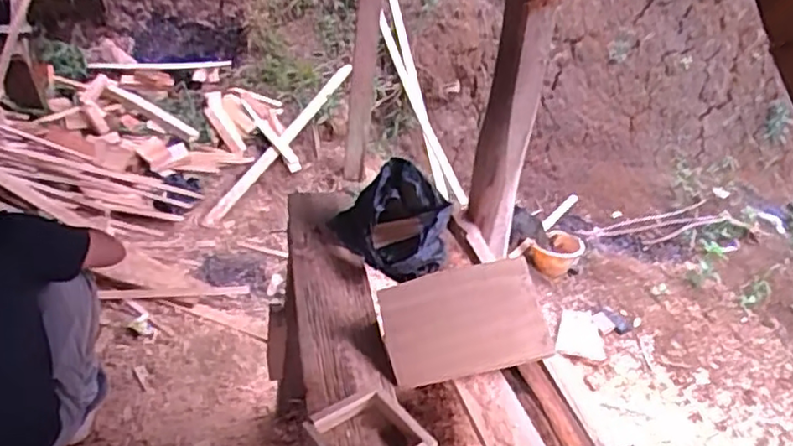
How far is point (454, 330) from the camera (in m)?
1.22
